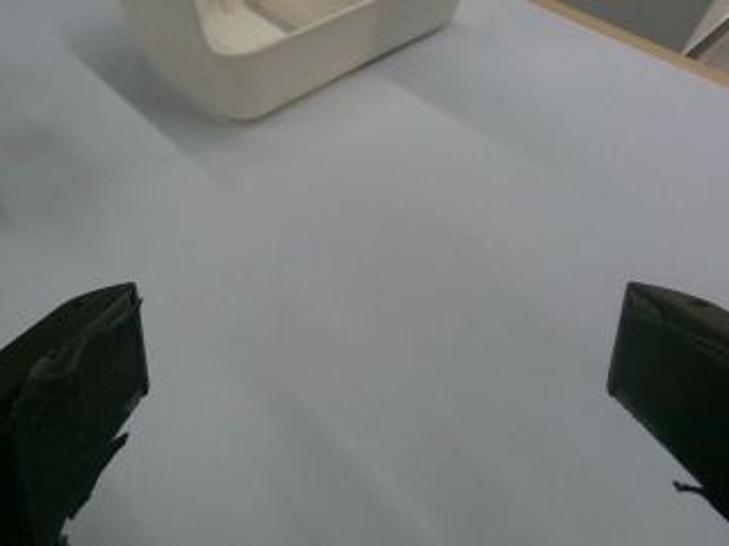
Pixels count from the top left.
The bin seen at (297, 44) — depth? Tell me briefly.
274 mm from the camera.
distance from camera to the point at (493, 278)? Answer in a sentence.
The camera is 248 mm from the point at (493, 278).
Estimate how far from the lens the point at (14, 167) is. Tell me briefly.
Roughly 268 mm.
Based on this photo, what's the distance between the bin seen at (297, 44) and the point at (340, 230)? Tell me briefly.
~110 mm
